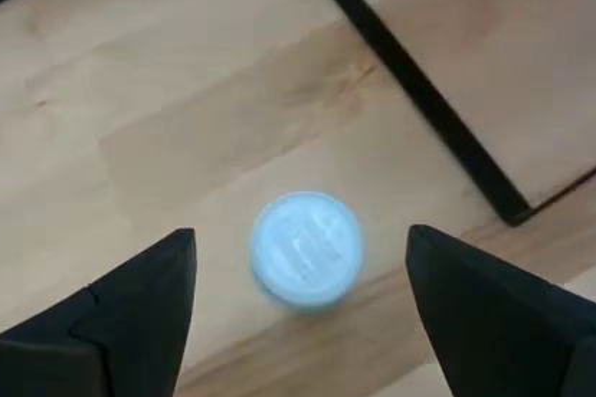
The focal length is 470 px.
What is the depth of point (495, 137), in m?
0.18
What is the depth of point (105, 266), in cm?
17.1
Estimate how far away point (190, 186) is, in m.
0.18
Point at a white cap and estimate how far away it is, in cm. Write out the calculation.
Pixel: (305, 249)
Edge pixels: (306, 192), (306, 309)
Size in pixels = 309 − 192 = 117 px
True size ≈ 2.7 cm
Depth = focal length × true size / size in pixels = 470 × 2.7 / 117 = 10.8 cm
